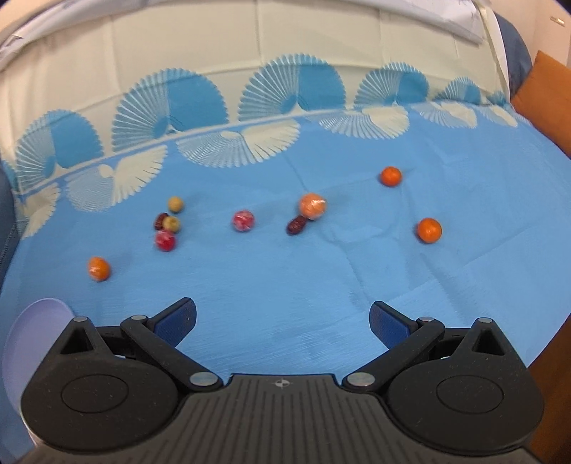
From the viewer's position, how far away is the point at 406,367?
6.3 centimetres

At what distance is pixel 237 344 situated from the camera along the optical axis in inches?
11.01

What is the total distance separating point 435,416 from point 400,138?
610 millimetres

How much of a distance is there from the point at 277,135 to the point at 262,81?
141mm

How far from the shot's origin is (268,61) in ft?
1.664

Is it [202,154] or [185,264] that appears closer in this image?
[185,264]

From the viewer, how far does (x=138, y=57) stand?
40.6 centimetres

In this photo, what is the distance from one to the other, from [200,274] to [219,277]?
0.029 metres

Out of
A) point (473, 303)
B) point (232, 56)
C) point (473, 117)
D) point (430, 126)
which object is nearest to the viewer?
point (473, 303)

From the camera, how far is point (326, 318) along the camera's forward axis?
294 mm

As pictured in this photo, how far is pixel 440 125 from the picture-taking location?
1.890ft

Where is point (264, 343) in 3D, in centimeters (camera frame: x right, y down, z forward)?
(-2.1, 11.5, 27.9)

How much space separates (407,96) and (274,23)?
1.427 feet

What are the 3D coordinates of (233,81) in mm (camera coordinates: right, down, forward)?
(-113, -354, 515)

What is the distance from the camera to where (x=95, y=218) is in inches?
16.90

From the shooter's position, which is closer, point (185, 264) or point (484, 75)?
point (185, 264)

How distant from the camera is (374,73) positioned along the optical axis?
0.579 m

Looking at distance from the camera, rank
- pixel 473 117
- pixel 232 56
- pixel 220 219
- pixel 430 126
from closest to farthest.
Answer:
pixel 220 219
pixel 232 56
pixel 430 126
pixel 473 117

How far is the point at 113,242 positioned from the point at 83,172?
0.904ft

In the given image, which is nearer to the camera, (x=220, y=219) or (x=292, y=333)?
(x=292, y=333)

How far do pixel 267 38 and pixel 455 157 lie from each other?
501mm

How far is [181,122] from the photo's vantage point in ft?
1.753

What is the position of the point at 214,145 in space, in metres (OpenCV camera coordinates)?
(-0.150, -0.203, 0.539)
